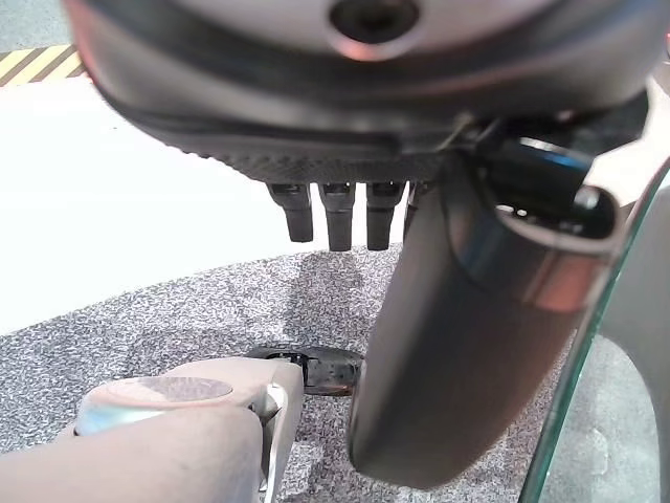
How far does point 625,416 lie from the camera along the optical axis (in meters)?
0.527

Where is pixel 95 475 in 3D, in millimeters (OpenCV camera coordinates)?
(-68, 56, 84)

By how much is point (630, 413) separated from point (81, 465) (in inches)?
28.61

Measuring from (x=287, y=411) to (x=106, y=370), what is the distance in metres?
0.348

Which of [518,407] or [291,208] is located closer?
[518,407]

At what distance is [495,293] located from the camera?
50 millimetres

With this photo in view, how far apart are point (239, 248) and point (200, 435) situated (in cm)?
39.3

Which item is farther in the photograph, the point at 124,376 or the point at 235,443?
the point at 124,376

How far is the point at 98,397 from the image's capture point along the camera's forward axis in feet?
0.464

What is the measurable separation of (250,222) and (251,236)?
0.023 m

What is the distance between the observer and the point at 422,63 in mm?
46

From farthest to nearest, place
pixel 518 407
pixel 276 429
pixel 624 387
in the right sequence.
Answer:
pixel 624 387
pixel 276 429
pixel 518 407

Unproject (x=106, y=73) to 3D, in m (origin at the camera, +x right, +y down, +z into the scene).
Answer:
(-0.038, -0.029, 0.049)

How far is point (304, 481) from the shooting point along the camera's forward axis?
420 mm

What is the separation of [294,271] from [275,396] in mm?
294

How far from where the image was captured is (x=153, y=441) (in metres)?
0.108

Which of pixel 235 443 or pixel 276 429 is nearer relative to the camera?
pixel 235 443

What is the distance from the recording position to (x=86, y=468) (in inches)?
3.33

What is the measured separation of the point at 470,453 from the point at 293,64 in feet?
0.274

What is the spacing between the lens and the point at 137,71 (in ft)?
0.158

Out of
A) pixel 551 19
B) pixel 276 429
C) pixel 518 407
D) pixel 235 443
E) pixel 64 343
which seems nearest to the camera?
pixel 551 19

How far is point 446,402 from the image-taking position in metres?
0.062

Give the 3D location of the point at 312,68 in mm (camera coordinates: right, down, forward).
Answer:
(-6, -29, 47)
